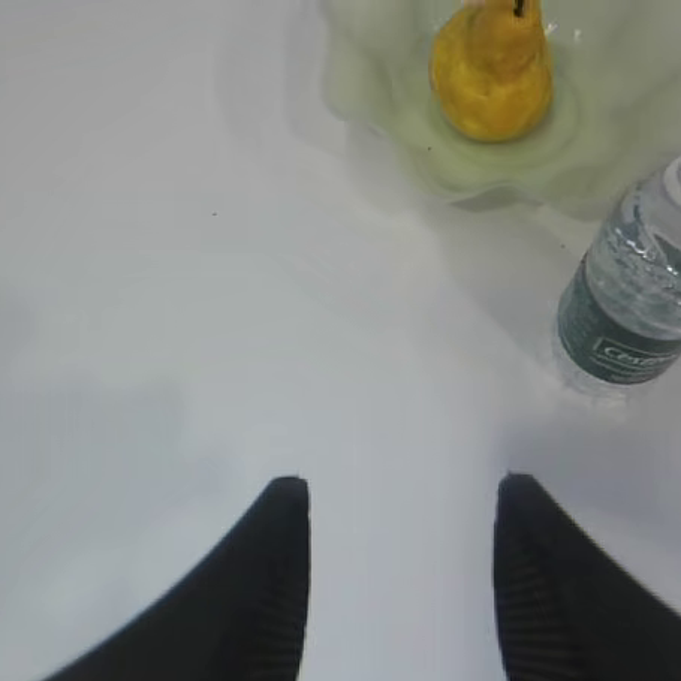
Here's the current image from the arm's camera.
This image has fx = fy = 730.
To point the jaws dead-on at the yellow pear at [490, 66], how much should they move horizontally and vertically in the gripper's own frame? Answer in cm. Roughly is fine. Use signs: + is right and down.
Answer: 5, -7
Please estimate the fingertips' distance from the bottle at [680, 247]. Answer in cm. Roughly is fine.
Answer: 18
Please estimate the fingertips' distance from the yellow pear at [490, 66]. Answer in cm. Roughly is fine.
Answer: 32
